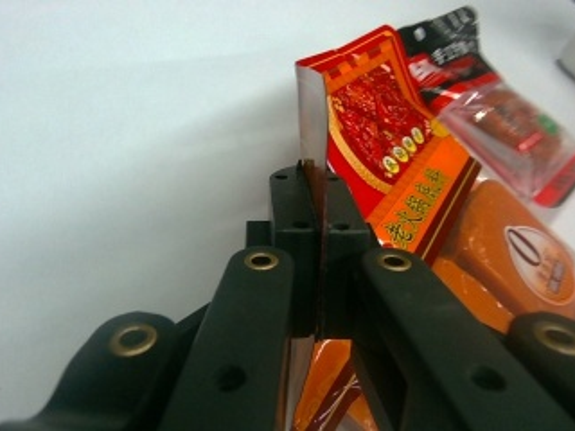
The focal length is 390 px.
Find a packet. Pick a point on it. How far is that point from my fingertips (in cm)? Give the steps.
Where the fingertips would meet: at (295, 198), depth ≈ 10.8 cm
Packet: at (514, 139), depth ≈ 23.3 cm
Ahead = object depth - fingertip depth = 23.3 - 10.8 = 12.5 cm
Right of the fingertips ≈ 13.8 cm
Down from the fingertips ≈ -4.2 cm
Straight-line distance = √(ahead² + right² + down²) = √(12.5² + 13.8² + (-4.2)²) = 19.1 cm
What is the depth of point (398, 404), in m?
0.067
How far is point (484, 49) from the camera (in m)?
0.340
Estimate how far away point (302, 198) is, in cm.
10.5
